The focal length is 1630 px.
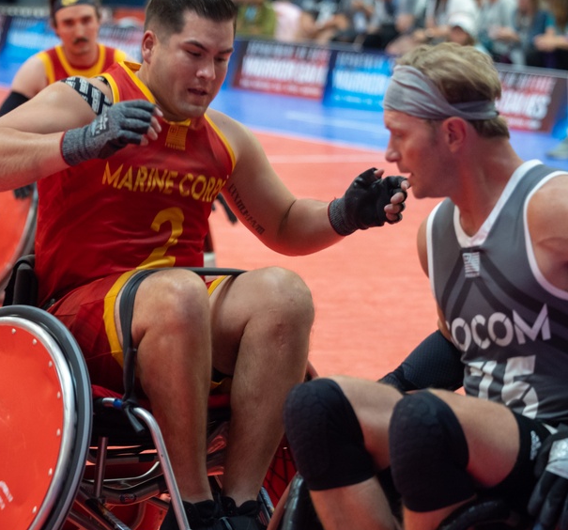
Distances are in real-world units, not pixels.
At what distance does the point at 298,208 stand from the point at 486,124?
1.27 meters

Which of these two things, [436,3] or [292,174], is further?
[436,3]

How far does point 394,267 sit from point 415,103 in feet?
20.7

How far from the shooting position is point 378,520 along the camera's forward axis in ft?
11.5

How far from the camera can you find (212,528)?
4.12 metres

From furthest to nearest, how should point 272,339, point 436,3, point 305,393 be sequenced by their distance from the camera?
point 436,3
point 272,339
point 305,393

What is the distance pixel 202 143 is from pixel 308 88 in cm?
1556

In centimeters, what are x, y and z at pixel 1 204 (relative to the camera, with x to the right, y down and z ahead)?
(-144, -31, 837)

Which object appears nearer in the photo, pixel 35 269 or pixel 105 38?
pixel 35 269

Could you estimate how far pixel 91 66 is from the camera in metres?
7.90

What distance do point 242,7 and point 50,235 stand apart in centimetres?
1898

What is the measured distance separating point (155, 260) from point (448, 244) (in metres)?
1.12

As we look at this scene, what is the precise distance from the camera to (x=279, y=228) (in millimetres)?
4809

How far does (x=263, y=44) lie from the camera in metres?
20.8

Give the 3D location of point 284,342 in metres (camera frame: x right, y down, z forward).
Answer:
(0.00, 0.20, 4.25)

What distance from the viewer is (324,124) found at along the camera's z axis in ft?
56.9

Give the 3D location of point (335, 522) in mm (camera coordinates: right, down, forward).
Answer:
(111, 557, 3507)

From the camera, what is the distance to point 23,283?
4550mm

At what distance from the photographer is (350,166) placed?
13903mm

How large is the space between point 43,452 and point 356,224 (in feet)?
3.64

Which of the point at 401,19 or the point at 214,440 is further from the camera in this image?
the point at 401,19

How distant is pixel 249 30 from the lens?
22.7 m

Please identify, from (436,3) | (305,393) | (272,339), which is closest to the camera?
(305,393)
